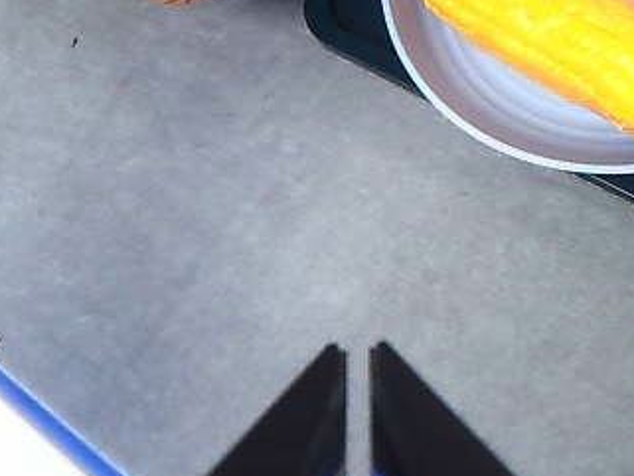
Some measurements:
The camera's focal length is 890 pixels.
How far back from the lens is the point at (550,133), in millimetres? Number only. Answer: 345
Is the camera more than 700 millimetres away from the point at (291,338)? Answer: No.
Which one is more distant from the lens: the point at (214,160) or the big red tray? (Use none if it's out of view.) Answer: none
I need to know: is the corn over 570 millimetres from the camera? (Use none if it's out of view.) Answer: No.
